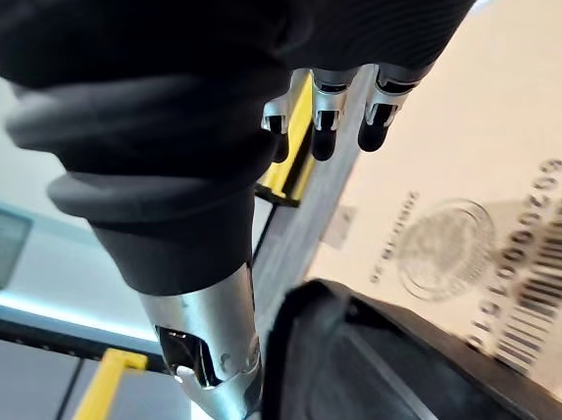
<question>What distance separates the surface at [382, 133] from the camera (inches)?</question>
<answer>Around 6.6 inches</answer>
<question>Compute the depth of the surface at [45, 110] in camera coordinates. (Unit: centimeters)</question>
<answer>Around 4.7 centimeters</answer>
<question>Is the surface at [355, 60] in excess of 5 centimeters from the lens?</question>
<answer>Yes</answer>
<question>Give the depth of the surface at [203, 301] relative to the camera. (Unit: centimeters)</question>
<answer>Around 6.2 centimeters</answer>
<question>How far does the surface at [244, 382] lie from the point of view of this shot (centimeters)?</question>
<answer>Around 7.5 centimeters</answer>
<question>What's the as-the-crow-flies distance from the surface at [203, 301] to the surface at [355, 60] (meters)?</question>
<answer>Around 0.071 meters</answer>
